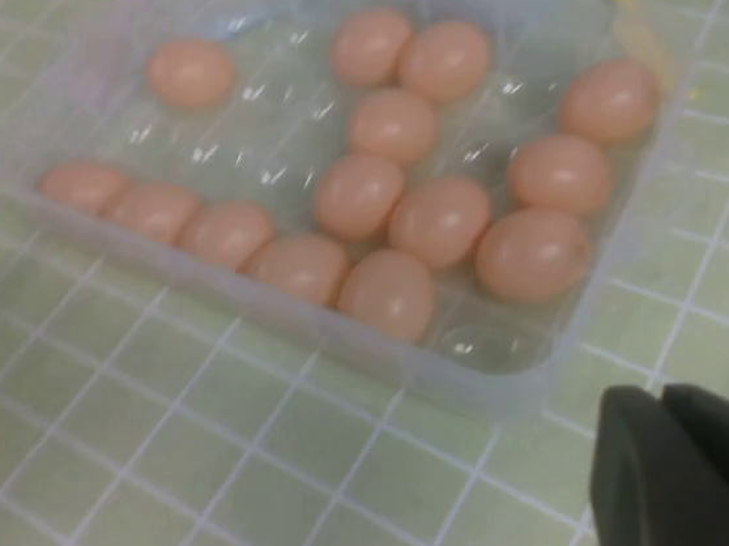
[request] Estimate the distance from the camera to the eggs at 389,293. No need to be exact.
[reply] About 349 mm.
[request] Let me know the depth of pixel 643,143. No need to be exact.
[reply] About 404 mm.
[request] How far does pixel 413,69 lie from the point of view of this shot? No need to be exact.
[reply] About 442 mm.
[request] How far is pixel 306,190 from me, looking through this camera? No need to be exact.
[reply] About 445 mm.
[request] Is it the case that pixel 703,80 is closer to the camera than pixel 267,465? Yes or no?
[reply] No.
[request] What's the distance from my viewpoint to pixel 562,116? No need to be exact.
[reply] About 410 mm.
